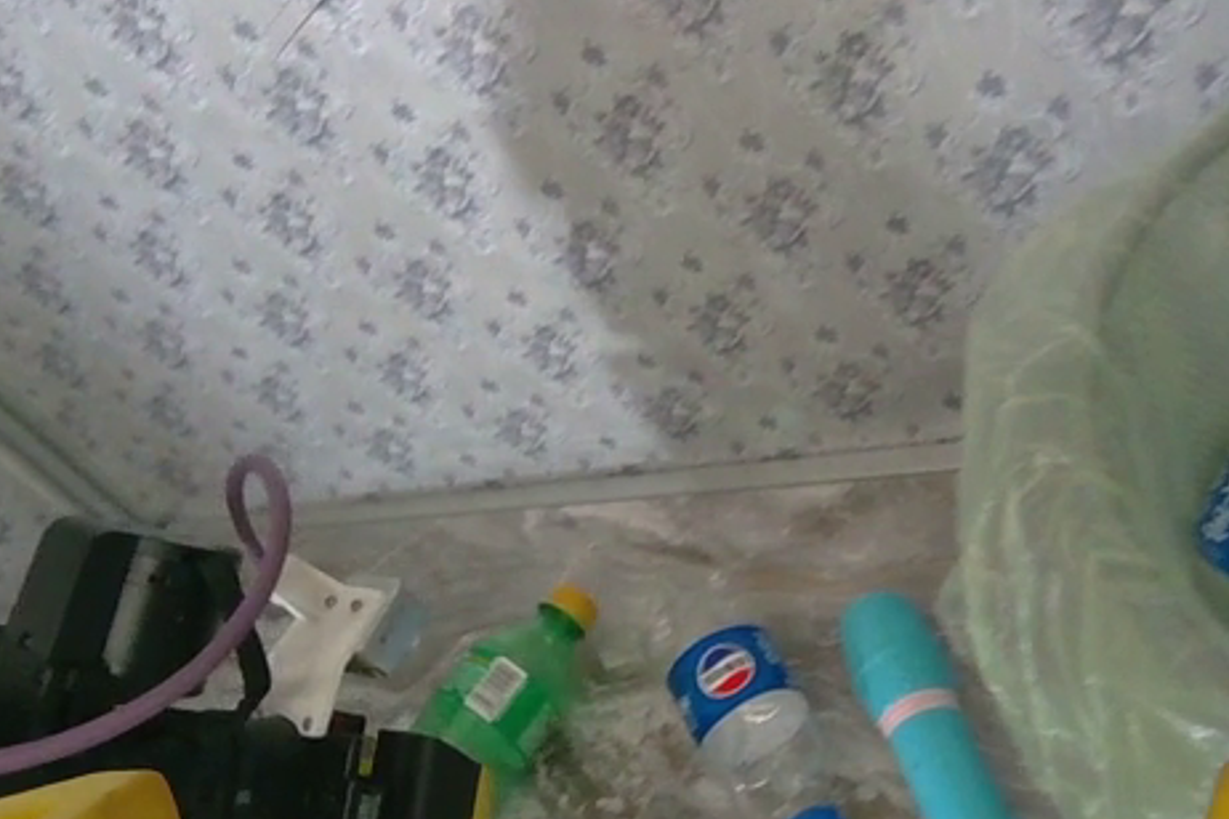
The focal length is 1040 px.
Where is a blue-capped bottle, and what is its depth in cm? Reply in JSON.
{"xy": [743, 708], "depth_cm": 47.4}
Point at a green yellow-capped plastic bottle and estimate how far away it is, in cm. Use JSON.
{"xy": [512, 687], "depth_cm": 53.6}
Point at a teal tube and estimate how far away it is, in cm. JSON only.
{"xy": [897, 660], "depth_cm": 47.5}
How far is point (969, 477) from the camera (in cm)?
21.5
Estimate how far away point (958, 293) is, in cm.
55.3
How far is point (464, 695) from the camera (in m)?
0.532
